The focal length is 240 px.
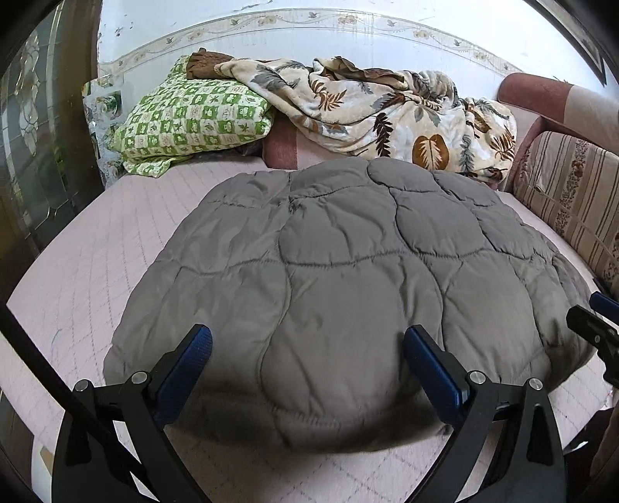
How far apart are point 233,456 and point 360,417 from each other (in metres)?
0.081

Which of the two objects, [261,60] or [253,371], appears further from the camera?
[261,60]

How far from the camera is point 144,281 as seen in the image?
16.3cm

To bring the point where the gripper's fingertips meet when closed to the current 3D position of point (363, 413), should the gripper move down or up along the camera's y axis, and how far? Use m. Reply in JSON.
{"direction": "down", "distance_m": 0.040}

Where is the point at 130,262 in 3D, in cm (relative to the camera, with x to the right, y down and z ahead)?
(-26.3, 0.6, 28.1)

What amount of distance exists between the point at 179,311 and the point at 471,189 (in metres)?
0.339

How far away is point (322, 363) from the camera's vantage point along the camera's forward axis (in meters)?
0.108

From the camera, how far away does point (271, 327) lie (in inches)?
4.88

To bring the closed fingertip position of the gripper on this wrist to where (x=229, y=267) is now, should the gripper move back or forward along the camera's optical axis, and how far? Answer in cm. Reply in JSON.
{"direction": "forward", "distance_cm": 3.3}

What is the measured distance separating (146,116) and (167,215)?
404 mm

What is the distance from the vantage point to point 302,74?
0.556 meters

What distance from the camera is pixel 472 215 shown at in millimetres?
193

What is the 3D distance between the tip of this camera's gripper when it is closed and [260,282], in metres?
0.040

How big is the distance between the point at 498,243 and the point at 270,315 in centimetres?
20.1

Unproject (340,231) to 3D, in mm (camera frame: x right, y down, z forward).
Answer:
(23, -19, 170)

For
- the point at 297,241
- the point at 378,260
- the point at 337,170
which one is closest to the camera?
the point at 378,260

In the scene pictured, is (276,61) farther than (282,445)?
Yes

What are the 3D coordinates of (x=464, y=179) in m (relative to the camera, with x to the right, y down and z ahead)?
(0.219, -0.110, 0.268)

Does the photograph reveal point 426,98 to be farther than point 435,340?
Yes

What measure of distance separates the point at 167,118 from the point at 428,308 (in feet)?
2.306

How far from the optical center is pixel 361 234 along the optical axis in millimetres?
166

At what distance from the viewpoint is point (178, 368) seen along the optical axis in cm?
7.7

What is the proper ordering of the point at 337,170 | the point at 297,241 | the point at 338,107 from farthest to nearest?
1. the point at 338,107
2. the point at 337,170
3. the point at 297,241

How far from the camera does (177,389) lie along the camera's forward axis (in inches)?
2.85

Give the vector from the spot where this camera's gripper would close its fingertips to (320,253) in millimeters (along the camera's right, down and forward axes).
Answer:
(8, -38, 27)

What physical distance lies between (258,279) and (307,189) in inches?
4.92

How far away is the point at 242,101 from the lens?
1.533 feet
